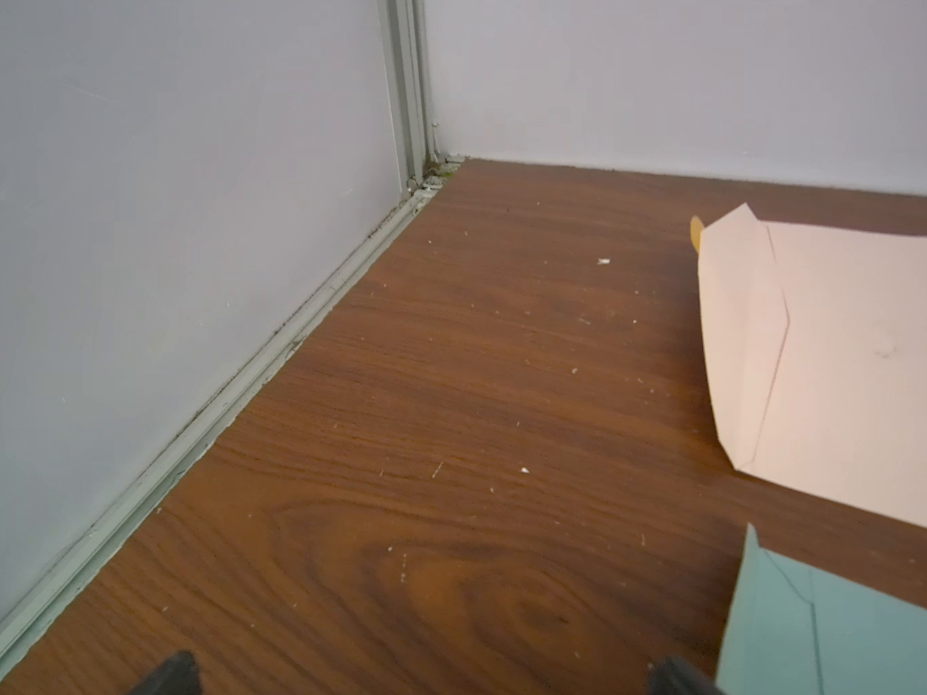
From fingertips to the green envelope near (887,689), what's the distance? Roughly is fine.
7 inches.
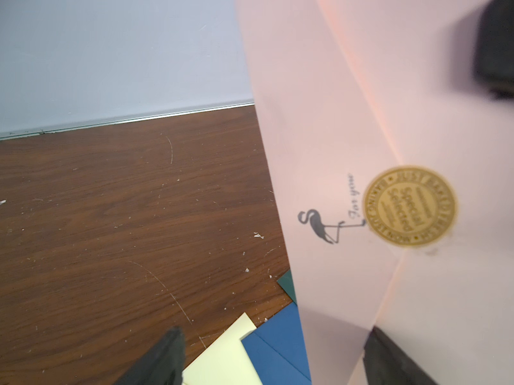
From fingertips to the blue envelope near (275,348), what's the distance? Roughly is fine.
7 inches.
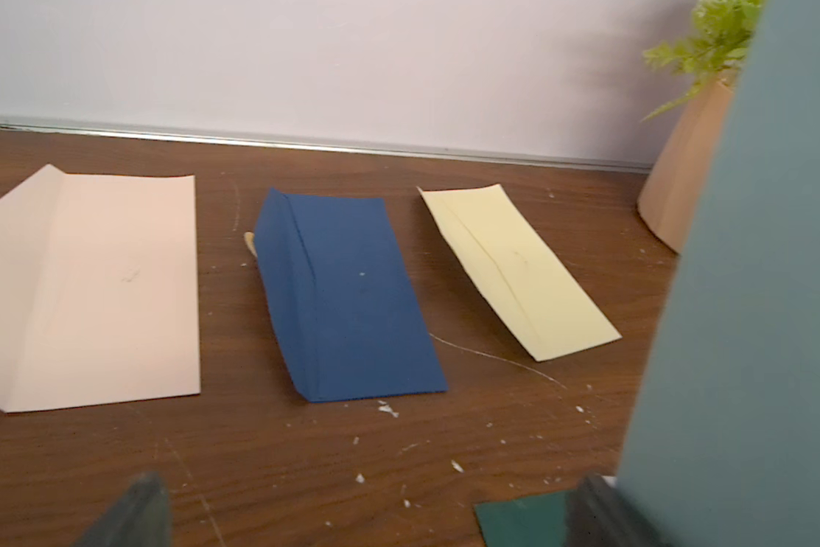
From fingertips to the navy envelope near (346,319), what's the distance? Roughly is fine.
12 inches.
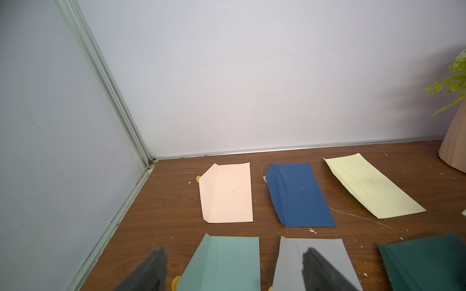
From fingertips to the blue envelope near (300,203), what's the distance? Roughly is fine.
15 inches.
